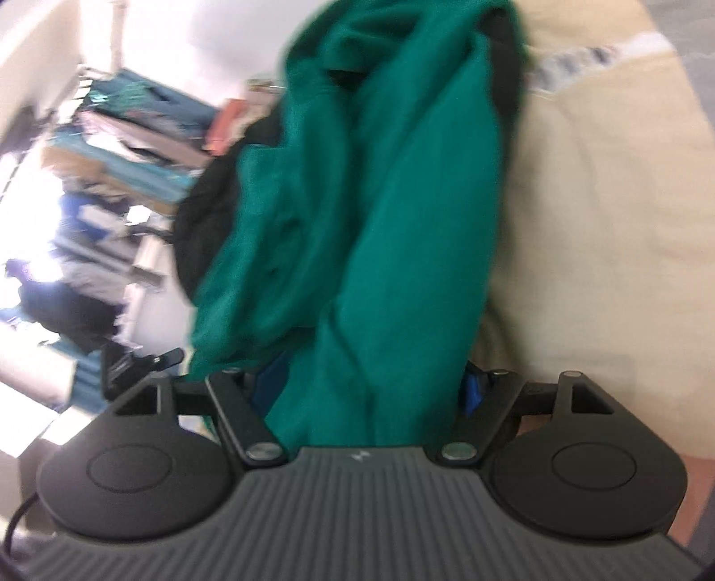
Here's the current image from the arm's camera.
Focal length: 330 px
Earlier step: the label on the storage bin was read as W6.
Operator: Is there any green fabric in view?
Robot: Yes, there is a large piece of green fabric in the middle.
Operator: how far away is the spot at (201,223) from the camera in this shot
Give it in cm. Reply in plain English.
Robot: Around 80.7 centimeters.
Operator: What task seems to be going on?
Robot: Handling or sorting clothes
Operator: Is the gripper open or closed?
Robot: The gripper is open, with its two jaws spread apart.
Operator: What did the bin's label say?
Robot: The bin's label said W6.
